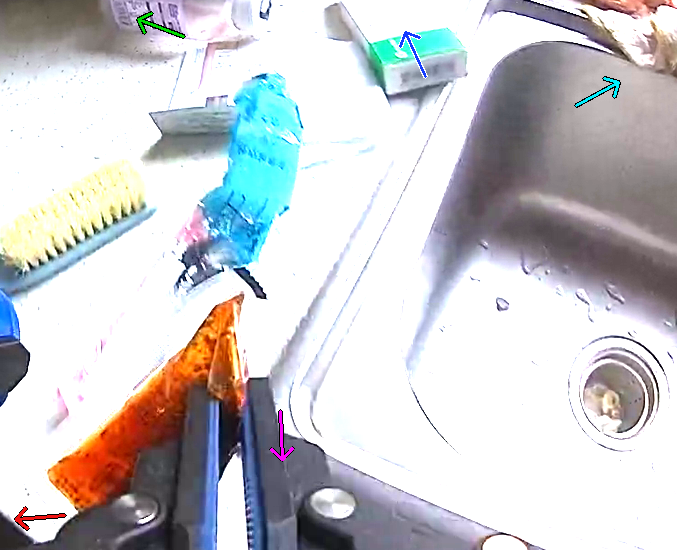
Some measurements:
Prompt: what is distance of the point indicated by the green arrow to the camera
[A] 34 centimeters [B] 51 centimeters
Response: [A]

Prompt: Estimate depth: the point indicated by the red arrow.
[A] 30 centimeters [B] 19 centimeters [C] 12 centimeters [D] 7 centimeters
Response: [B]

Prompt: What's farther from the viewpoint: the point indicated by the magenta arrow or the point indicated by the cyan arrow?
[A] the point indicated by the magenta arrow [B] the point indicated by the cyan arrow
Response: [B]

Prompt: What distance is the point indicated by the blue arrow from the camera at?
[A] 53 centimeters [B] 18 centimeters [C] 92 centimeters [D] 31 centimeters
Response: [D]

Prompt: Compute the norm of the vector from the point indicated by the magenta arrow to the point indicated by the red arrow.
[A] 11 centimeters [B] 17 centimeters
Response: [B]

